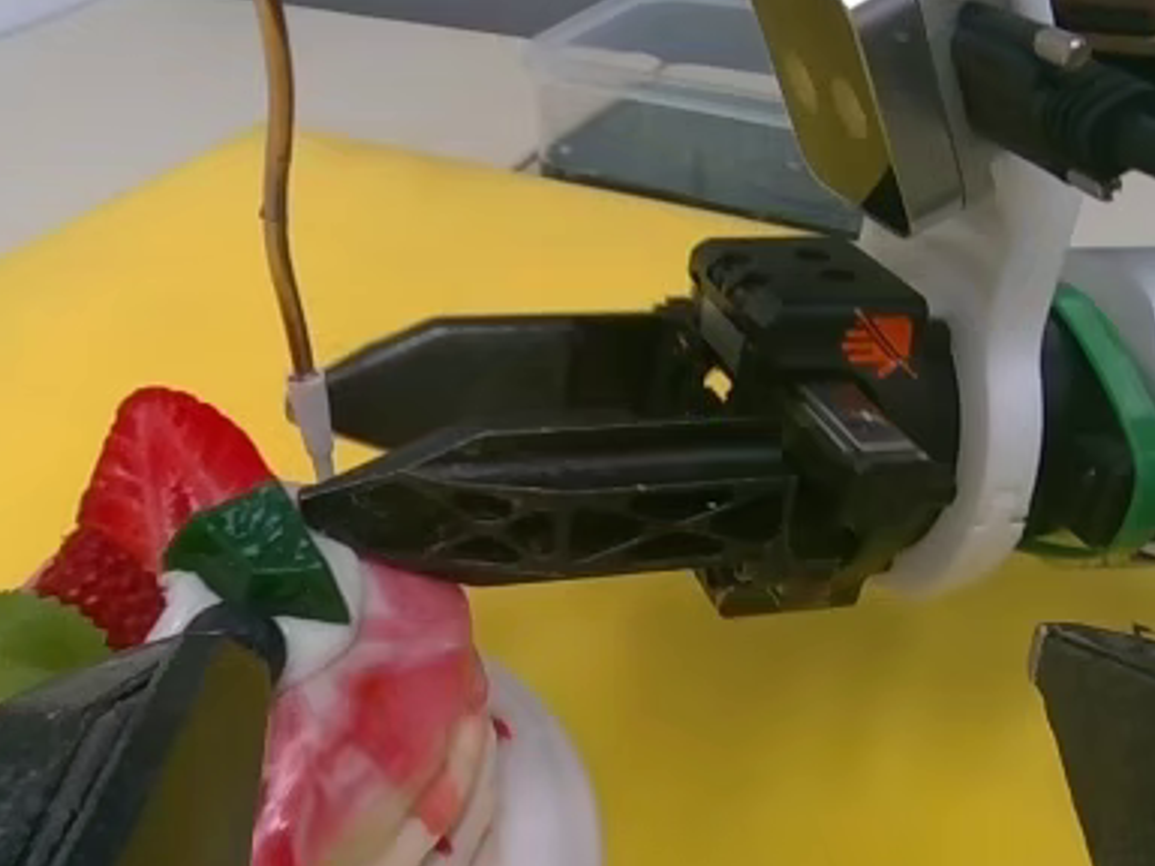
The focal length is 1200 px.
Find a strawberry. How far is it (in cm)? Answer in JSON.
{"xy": [175, 458], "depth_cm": 18.0}
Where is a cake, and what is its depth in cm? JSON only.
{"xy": [377, 783], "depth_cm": 17.3}
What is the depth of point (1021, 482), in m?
0.190
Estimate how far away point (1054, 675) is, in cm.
10.0
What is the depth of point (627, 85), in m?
0.489
